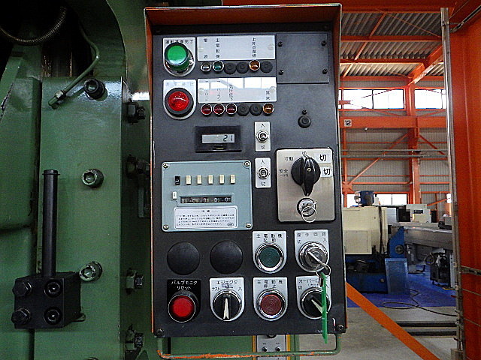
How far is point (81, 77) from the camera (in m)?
0.647
